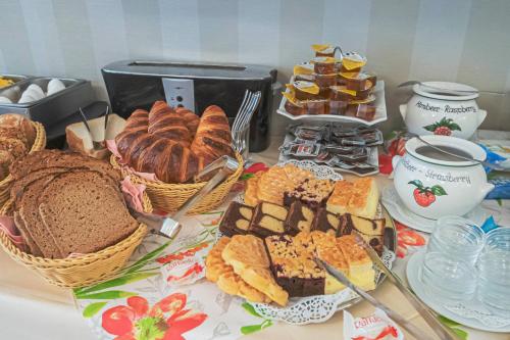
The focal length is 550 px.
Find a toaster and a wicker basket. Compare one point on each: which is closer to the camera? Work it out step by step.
Toaster: at (193, 89), depth ≈ 115.3 cm
Wicker basket: at (183, 191), depth ≈ 93.2 cm
Compare the depths: 93.2 < 115.3
Closer: wicker basket
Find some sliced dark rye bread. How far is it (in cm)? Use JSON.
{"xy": [59, 162], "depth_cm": 89.7}
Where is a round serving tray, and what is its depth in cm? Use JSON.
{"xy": [335, 300], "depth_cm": 76.1}
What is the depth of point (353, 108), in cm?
107.7
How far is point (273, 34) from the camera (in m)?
1.23
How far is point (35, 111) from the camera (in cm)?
113.1
